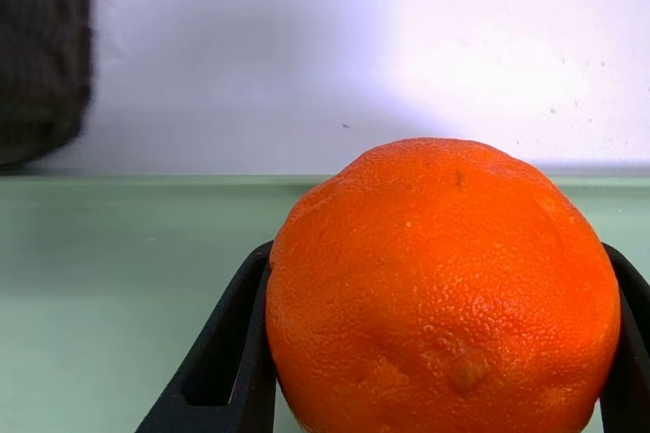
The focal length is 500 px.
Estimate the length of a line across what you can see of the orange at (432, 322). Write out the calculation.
Real span ≈ 6.3 cm
Edge pixels: (295, 416), (585, 219)
Span in the image = √((585 - 295)² + (416 - 219)²) = 351 px
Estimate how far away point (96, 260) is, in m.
0.172
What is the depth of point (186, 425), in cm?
7.4
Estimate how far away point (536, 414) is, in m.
0.078
